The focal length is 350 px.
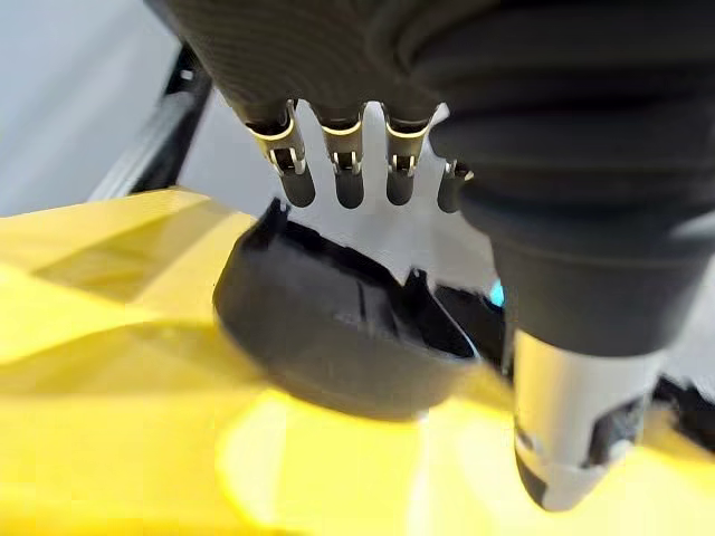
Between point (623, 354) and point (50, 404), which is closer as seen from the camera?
point (623, 354)

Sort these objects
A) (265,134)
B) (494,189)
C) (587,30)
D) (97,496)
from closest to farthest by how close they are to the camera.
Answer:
1. (587,30)
2. (494,189)
3. (97,496)
4. (265,134)

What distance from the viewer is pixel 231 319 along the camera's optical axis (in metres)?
0.146

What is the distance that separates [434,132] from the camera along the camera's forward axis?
0.064 metres

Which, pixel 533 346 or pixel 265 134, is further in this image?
pixel 265 134

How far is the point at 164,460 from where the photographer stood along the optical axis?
0.372ft

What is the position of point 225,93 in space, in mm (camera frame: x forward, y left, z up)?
(92, 37, 51)

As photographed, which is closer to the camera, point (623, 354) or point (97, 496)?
point (623, 354)

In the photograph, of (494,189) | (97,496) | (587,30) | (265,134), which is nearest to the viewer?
(587,30)

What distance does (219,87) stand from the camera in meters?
0.091

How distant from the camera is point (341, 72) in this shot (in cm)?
7.5

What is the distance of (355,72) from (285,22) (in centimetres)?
1.7

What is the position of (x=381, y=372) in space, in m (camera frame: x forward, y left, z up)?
(0.149, -0.007, -0.036)

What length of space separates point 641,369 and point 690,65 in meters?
0.047

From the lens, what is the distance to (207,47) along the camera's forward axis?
0.073 m

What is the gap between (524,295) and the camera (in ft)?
0.214

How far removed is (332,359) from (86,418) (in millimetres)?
84

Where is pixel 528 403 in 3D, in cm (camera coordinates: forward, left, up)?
(7.6, -3.6, -2.5)

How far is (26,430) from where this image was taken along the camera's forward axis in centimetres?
10.3

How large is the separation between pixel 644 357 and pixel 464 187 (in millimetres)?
44

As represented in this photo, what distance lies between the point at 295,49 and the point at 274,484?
129 millimetres

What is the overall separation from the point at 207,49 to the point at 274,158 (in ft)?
0.251

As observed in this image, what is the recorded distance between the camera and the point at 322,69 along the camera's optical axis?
7.5 cm
